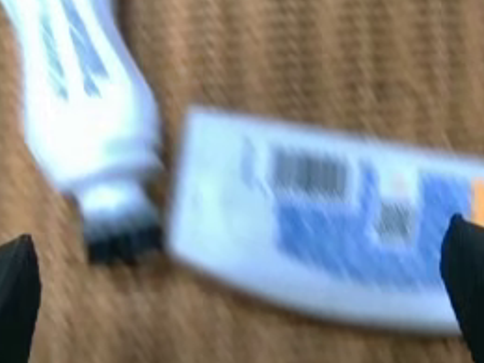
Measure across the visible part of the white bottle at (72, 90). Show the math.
Real size ≈ 3.6 cm
Edges: (25, 104), (138, 72)
Size in the image = √((138 − 25)² + (104 − 72)²) = 117 px
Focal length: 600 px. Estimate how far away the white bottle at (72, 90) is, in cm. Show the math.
Depth = focal length × real size / size in the image = 600 × 3.6 / 117 = 18.5 cm
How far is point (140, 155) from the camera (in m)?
0.19
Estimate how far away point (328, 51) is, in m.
0.23
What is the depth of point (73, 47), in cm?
18.1
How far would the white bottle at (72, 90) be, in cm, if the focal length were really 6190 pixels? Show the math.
Depth = focal length × real size / size in the image = 6190 × 3.6 / 117 = 190.5 cm
